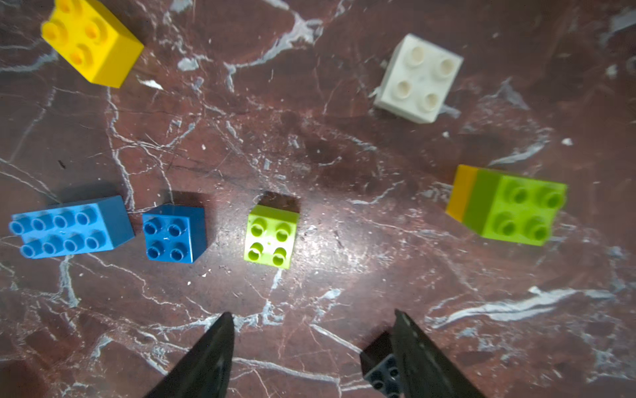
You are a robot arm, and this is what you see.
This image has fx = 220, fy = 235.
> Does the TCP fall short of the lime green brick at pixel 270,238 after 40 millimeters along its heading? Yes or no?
yes
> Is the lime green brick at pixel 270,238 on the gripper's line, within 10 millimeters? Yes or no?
no
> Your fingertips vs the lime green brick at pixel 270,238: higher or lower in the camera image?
lower
